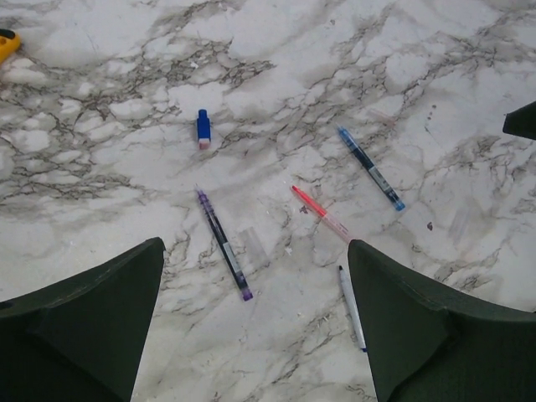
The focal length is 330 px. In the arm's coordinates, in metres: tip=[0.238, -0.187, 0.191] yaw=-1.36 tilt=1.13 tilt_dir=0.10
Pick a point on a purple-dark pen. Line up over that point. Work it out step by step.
Purple-dark pen: pixel (224, 244)
Spot straight below the gripper: (222, 268)
Gap right in the image ≈ 0.001 m
Gap up in the image ≈ 0.022 m
Image right, in the arm's axes = (cos(yaw), sin(yaw)) = (cos(-1.36), sin(-1.36)) = (0.209, -0.978)
Image up, in the arm's axes = (-sin(yaw), cos(yaw)) = (0.978, 0.209)
Move = gap right × image right + gap up × image up = 0.001 × (0.209, -0.978) + 0.022 × (0.978, 0.209) = (0.022, 0.004) m
Goal = tip + move = (0.238, -0.187) + (0.022, 0.004) = (0.260, -0.183) m
Distance to move = √(0.022² + 0.004²) = 0.022 m
Lined up to begin with (within 0.02 m)? 0.022 ≥ 0.02, so no
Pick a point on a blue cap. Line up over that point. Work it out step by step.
Blue cap: pixel (203, 128)
Spot straight below the gripper: (222, 268)
Gap right in the image ≈ -0.026 m
Gap up in the image ≈ 0.138 m
Image right, in the arm's axes = (cos(yaw), sin(yaw)) = (cos(-1.36), sin(-1.36)) = (0.209, -0.978)
Image up, in the arm's axes = (-sin(yaw), cos(yaw)) = (0.978, 0.209)
Move = gap right × image right + gap up × image up = -0.026 × (0.209, -0.978) + 0.138 × (0.978, 0.209) = (0.130, 0.054) m
Goal = tip + move = (0.238, -0.187) + (0.130, 0.054) = (0.368, -0.133) m
Distance to move = √(0.130² + 0.054²) = 0.141 m
Lined up to begin with (within 0.02 m)? 0.141 ≥ 0.02, so no
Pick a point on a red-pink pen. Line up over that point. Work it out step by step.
Red-pink pen: pixel (322, 213)
Spot straight below the gripper: (222, 268)
Gap right in the image ≈ 0.102 m
Gap up in the image ≈ 0.057 m
Image right, in the arm's axes = (cos(yaw), sin(yaw)) = (cos(-1.36), sin(-1.36)) = (0.209, -0.978)
Image up, in the arm's axes = (-sin(yaw), cos(yaw)) = (0.978, 0.209)
Move = gap right × image right + gap up × image up = 0.102 × (0.209, -0.978) + 0.057 × (0.978, 0.209) = (0.077, -0.088) m
Goal = tip + move = (0.238, -0.187) + (0.077, -0.088) = (0.315, -0.275) m
Distance to move = √(0.077² + (-0.088)²) = 0.117 m
Lined up to begin with (within 0.02 m)? 0.117 ≥ 0.02, so no
